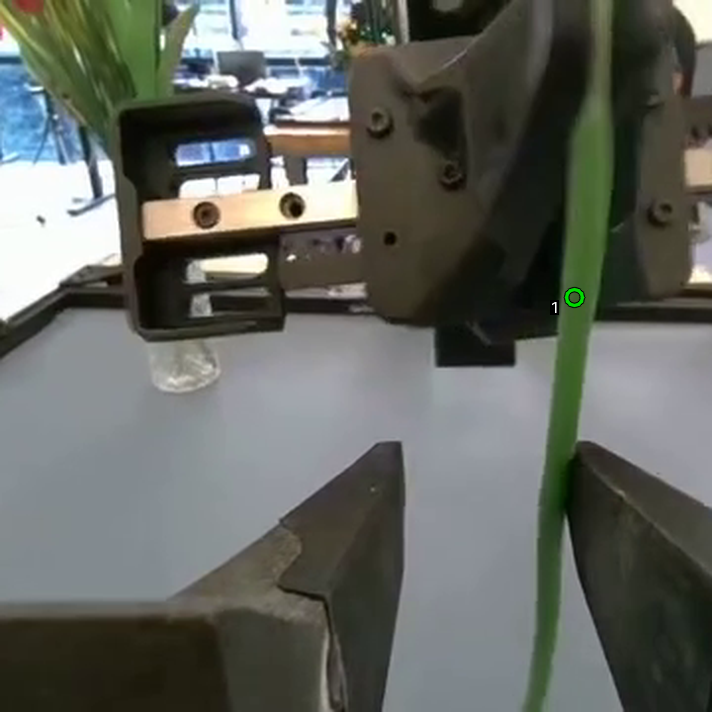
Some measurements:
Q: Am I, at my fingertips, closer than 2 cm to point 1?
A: no
